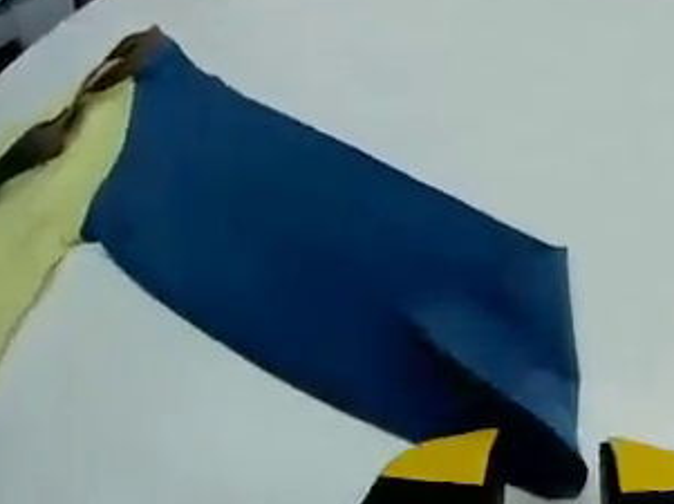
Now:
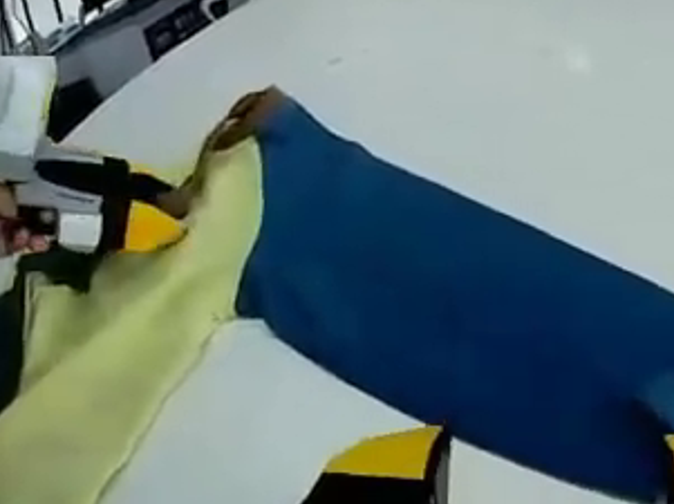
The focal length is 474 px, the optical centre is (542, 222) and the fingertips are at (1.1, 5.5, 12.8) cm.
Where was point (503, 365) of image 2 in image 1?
[300, 287]
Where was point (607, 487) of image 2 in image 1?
[376, 419]
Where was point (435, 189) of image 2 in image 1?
[285, 121]
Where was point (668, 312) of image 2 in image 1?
[476, 235]
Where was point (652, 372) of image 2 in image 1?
[441, 298]
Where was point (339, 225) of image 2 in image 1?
[184, 153]
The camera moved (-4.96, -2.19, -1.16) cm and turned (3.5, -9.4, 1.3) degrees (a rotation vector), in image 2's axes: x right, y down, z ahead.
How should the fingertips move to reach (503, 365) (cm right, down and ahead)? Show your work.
Match in image 1: (300, 287)
Lens distortion: too large to triangulate
Depth by eye ~ 19.0 cm
Right of the camera ~ -1.6 cm
Down from the camera ~ 5.9 cm
From the fingertips = (right, down, depth) - fingertips = (-1.6, 5.9, 19.0) - (1.1, 5.5, 12.8) = (-2.7, 0.4, 6.2) cm
Between the fingers? no
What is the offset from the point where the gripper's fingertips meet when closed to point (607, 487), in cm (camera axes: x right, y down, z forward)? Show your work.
Match in image 1: (376, 419)
Lens distortion: too large to triangulate
Depth by eye ~ 15.2 cm
Right of the camera ~ 2.4 cm
Down from the camera ~ 9.6 cm
From the fingertips = (right, down, depth) - fingertips = (2.4, 9.6, 15.2) - (1.1, 5.5, 12.8) = (1.3, 4.1, 2.4) cm
Between the fingers? no
